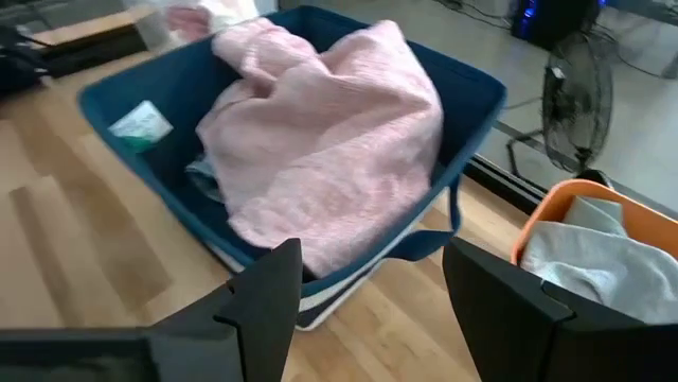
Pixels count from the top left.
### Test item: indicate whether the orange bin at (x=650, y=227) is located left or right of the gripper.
right

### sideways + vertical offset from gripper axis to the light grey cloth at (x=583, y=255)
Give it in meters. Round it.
right: 0.18, down: 0.09

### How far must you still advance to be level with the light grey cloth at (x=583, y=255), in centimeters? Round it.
14

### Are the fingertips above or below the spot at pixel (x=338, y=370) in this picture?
above

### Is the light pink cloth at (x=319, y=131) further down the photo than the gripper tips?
no

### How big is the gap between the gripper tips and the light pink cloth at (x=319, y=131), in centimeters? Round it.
20

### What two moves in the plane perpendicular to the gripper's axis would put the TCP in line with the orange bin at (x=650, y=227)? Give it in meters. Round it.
right: 0.25, down: 0.07

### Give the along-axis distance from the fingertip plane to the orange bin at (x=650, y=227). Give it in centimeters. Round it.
16

